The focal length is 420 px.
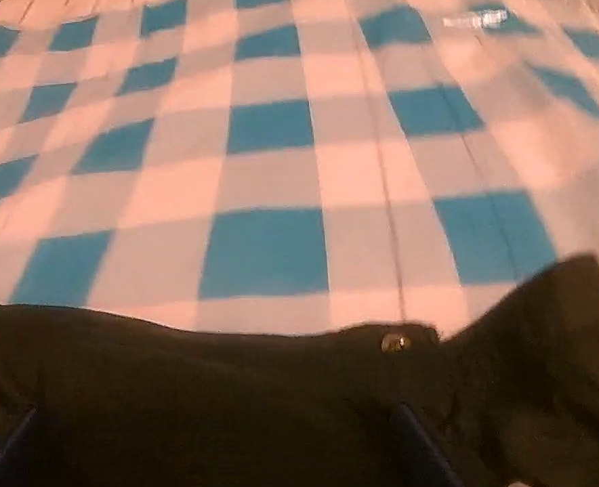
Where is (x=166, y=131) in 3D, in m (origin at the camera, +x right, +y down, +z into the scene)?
(-0.092, -0.082, 0.284)

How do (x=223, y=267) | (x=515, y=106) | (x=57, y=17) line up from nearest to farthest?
(x=223, y=267)
(x=515, y=106)
(x=57, y=17)

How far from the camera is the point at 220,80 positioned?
315 millimetres

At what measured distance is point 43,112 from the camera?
34.1cm

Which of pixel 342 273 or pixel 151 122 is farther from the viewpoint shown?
pixel 151 122

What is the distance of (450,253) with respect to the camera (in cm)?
18.5

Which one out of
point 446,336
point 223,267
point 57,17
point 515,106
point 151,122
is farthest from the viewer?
point 57,17

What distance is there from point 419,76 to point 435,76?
1.2 cm

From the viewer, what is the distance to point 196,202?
231 millimetres

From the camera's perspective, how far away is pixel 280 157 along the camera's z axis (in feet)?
0.812

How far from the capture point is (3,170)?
0.296 m

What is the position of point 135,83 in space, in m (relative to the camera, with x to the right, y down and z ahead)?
(-0.142, -0.150, 0.343)

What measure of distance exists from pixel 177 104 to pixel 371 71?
0.492ft

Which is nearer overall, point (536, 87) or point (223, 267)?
point (223, 267)

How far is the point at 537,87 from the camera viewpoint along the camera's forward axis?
9.95 inches

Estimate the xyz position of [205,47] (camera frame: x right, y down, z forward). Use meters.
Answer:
(-0.079, -0.186, 0.356)

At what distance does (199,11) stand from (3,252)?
0.314 meters

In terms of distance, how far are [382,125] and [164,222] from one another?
0.147 m

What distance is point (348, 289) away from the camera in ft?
0.585

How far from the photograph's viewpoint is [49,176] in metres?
0.275

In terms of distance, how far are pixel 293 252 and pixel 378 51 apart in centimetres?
20.6

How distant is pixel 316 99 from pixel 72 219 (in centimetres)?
18.2
